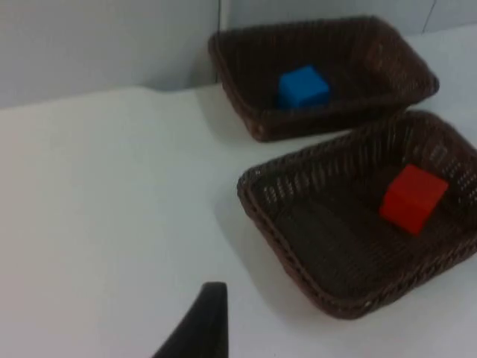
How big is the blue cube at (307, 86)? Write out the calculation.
True size ≈ 6.3 cm
Edges: (279, 91), (326, 83)
Size in the image = √((326 − 279)² + (91 − 83)²) = 48 px
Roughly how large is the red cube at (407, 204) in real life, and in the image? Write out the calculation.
True size ≈ 6.8 cm
Edges: (396, 225), (426, 171)
Size in the image = √((426 − 396)² + (225 − 171)²) = 62 px
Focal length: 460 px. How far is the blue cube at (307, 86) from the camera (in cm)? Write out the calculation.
Depth = focal length × true size / size in the image = 460 × 6.3 / 48 = 60.4 cm
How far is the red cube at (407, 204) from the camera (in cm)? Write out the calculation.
Depth = focal length × true size / size in the image = 460 × 6.8 / 62 = 50.5 cm
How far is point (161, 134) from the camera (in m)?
0.616
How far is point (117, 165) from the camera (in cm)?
57.5
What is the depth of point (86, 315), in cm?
44.7
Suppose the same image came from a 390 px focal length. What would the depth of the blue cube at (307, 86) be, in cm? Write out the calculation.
Depth = focal length × true size / size in the image = 390 × 6.3 / 48 = 51.2 cm
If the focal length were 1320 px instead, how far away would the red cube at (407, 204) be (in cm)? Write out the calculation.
Depth = focal length × true size / size in the image = 1320 × 6.8 / 62 = 144.8 cm
